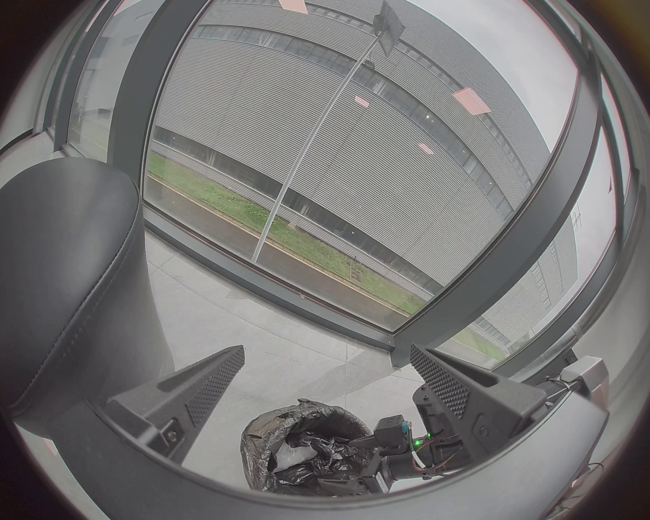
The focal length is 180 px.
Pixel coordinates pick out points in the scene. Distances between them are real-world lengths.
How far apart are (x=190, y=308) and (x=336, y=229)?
532 millimetres

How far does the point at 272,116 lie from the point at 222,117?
0.173 meters

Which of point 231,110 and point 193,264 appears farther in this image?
point 193,264

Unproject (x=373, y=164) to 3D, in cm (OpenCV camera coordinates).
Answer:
(13.8, -27.6, 45.3)

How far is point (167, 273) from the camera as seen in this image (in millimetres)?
477

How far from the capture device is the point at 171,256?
1.726ft

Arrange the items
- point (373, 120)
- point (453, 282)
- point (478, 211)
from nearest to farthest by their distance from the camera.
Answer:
point (373, 120) → point (478, 211) → point (453, 282)

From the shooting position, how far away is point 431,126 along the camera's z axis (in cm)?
37.0

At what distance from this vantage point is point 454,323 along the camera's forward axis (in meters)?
0.542

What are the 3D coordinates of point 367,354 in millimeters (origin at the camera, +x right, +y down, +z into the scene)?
(182, 406, 693)

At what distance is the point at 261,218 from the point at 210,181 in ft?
0.758

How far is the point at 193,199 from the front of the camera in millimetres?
542

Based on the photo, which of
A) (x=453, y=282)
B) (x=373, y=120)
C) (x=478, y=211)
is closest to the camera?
(x=373, y=120)

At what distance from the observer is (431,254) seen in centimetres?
57.8

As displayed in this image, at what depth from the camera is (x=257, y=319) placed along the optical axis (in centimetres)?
56.2

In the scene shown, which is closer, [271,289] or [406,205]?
[406,205]

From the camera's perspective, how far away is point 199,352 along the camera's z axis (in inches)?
15.12

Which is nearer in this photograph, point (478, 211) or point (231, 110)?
point (231, 110)

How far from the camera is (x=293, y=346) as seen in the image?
0.558 m

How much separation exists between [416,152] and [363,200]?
217 millimetres

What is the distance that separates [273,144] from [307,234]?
304 millimetres

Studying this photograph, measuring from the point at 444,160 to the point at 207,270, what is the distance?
88.5cm

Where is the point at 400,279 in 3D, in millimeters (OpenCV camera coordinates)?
(291, 75, 644)
